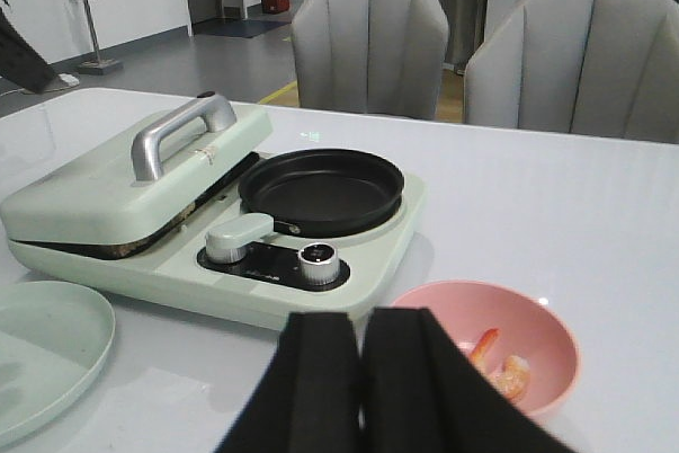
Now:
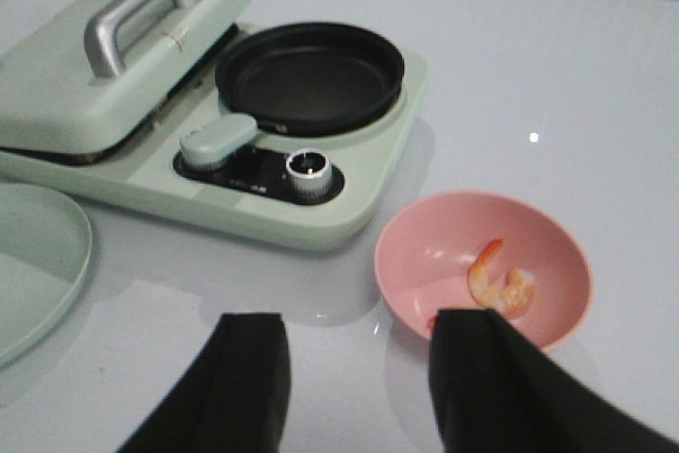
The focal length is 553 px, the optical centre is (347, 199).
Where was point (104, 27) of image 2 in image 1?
[149, 139]
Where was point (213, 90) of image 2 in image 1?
[235, 201]
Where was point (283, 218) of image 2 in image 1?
[293, 301]
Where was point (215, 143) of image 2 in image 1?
[236, 233]
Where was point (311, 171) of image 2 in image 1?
[320, 260]
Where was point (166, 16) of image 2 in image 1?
[199, 138]
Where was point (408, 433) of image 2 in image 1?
out of view
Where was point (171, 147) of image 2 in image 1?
[196, 244]
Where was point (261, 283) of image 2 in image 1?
hidden
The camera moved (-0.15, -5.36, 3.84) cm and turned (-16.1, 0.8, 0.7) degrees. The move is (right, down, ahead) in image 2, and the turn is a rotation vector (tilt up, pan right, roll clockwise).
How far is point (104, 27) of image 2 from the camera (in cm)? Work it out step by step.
Match in image 1: (149, 139)
Lens distortion: small
With the camera's turn undone = (149, 139) rotated by (16.1, -0.8, -0.7) degrees = (123, -26)
Parallax in y = -26 − 27 = -53 px
Pixels from centre = -26 − 199 = -225 px
Depth = (focal length × move down − pixels from centre × move ahead) / parallax = (553 × (-5.36) − (-225) × 3.84) / (-53) = (-2964.08 − (-864)) / (-53) = -2100.08 / (-53) = 39.6 cm
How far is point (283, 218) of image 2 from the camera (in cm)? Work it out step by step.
Match in image 1: (293, 301)
Lens distortion: small
With the camera's turn undone = (293, 301) rotated by (16.1, -0.8, -0.7) degrees = (286, 145)
Parallax in y = 145 − 218 = -73 px
Pixels from centre = 145 − 199 = -54 px
Depth = (focal length × move down − pixels from centre × move ahead) / parallax = (553 × (-5.36) − (-54) × 3.84) / (-73) = (-2964.08 − (-207.36)) / (-73) = -2756.72 / (-73) = 37.8 cm
